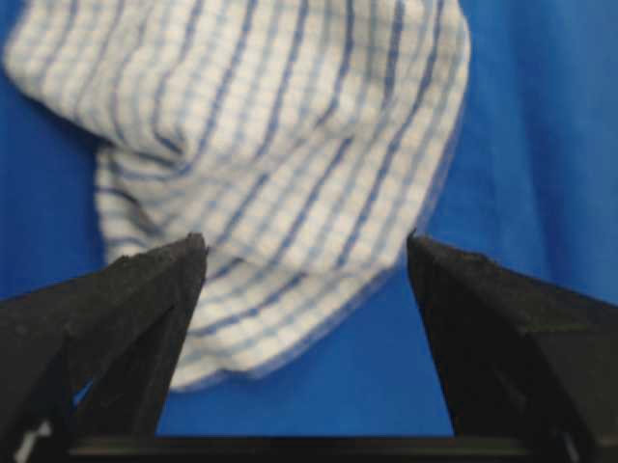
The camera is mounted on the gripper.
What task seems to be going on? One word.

Folding

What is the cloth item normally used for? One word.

Drying

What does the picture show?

A blue-and-white striped cloth lies crumpled on a blue surface, with two dark gripper fingers in the foreground.

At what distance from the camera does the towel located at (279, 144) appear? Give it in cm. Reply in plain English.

It's 33.0 cm away.

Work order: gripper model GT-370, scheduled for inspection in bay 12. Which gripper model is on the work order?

The gripper model is GT-370.

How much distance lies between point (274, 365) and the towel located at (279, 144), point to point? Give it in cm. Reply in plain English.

Looks like 11.6 cm.

